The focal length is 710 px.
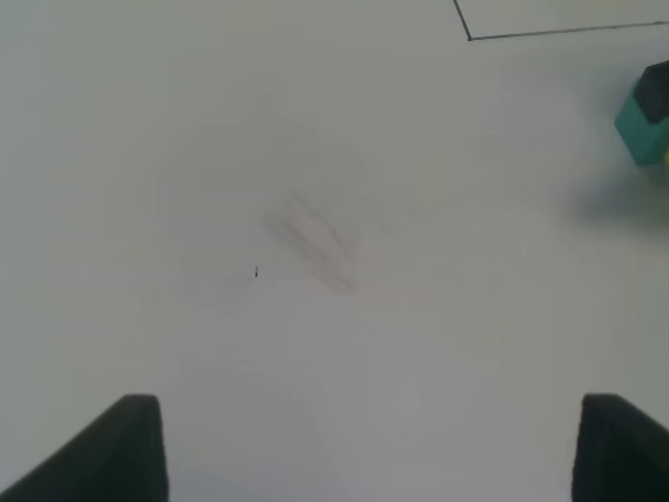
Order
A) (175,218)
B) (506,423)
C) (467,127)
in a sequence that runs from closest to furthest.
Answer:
(506,423), (175,218), (467,127)

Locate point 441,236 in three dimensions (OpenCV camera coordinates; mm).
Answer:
(65, -9, 427)

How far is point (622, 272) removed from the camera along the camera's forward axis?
418 millimetres

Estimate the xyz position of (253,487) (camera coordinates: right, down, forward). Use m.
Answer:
(-0.038, 0.112, 0.342)

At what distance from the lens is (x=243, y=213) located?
431 millimetres

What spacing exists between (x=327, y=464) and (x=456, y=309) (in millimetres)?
113

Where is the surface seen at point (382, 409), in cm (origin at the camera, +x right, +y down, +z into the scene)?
(2.5, 8.1, 36.5)

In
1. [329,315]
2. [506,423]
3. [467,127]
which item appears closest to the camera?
[506,423]

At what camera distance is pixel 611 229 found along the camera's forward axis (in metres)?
0.43

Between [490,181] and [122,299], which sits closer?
[122,299]

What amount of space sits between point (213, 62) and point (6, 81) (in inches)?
5.34

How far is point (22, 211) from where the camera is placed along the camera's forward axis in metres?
0.43

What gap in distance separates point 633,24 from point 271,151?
305 mm

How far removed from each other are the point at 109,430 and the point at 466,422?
28.5 cm

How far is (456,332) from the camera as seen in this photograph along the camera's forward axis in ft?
1.29

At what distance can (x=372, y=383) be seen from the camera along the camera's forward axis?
14.68 inches

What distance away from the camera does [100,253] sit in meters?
0.41

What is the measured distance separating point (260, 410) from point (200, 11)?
0.32 metres

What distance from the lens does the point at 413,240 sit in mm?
425

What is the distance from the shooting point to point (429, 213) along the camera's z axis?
0.44m

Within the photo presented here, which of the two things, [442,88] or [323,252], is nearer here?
[323,252]

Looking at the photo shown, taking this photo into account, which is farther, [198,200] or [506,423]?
[198,200]

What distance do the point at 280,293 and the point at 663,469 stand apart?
318mm
